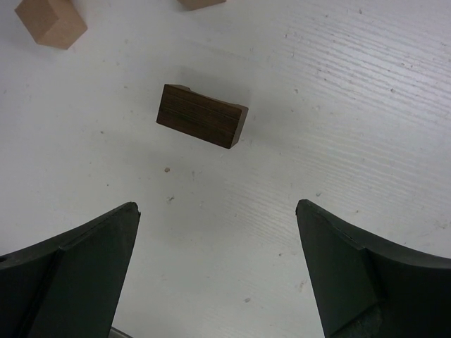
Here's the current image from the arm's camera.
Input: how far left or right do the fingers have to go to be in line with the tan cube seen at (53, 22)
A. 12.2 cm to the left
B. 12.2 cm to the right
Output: A
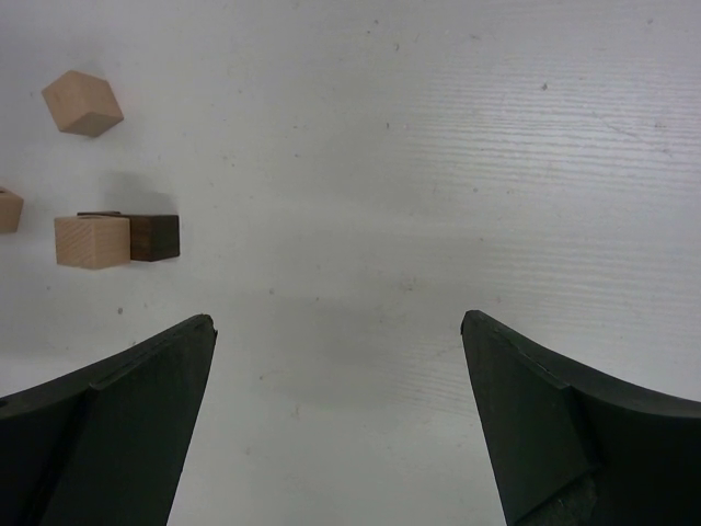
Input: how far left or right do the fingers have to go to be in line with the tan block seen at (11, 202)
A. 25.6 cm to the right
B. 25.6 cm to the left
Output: B
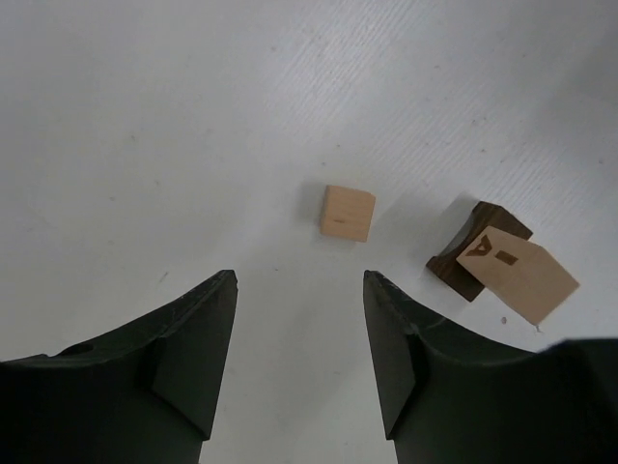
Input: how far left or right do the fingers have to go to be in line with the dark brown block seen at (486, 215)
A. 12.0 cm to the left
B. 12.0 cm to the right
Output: B
